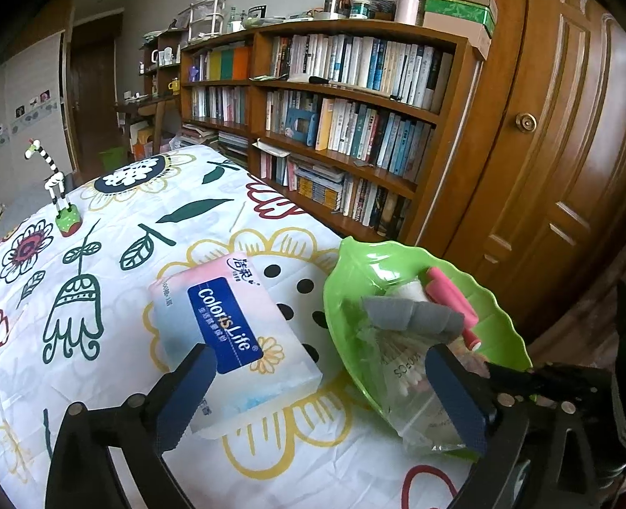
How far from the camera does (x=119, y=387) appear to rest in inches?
5.76

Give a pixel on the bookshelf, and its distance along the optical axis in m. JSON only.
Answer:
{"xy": [342, 102], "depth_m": 0.799}

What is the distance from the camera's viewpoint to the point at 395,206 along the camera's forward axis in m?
0.874

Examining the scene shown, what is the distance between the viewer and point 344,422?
16.2 centimetres

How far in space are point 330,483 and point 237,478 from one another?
0.213 ft

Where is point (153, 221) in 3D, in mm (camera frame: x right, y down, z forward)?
(-217, -48, 298)

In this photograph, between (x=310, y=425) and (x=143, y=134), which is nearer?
(x=310, y=425)

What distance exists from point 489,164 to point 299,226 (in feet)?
2.505

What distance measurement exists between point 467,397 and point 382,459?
0.129 metres

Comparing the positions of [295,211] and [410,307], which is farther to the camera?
[295,211]

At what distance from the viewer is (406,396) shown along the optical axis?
0.136 metres

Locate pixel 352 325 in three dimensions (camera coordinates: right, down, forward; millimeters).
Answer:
(31, 56, 196)

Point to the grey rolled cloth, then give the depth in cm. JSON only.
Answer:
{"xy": [412, 317], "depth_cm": 18.0}

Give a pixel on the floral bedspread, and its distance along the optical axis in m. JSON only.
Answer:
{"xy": [112, 227], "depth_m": 0.282}

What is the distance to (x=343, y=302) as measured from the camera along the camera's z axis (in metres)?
0.206

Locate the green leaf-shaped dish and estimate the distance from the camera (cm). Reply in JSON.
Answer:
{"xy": [362, 269], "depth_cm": 23.9}

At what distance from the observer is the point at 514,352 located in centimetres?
17.8

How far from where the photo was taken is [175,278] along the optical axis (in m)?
0.178

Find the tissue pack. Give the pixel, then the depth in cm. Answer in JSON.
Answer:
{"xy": [233, 332], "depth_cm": 15.4}

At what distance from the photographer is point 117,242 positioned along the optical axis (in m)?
0.262

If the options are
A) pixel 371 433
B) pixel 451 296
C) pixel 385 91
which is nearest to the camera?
pixel 371 433

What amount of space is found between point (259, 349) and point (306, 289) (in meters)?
0.110
